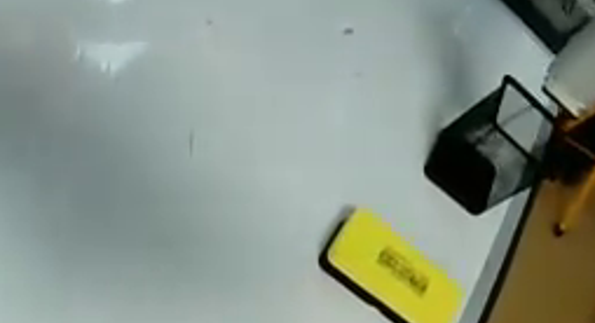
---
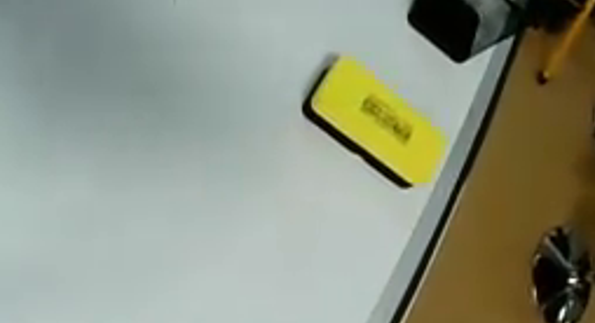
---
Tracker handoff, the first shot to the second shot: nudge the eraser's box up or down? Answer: up
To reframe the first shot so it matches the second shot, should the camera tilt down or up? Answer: down
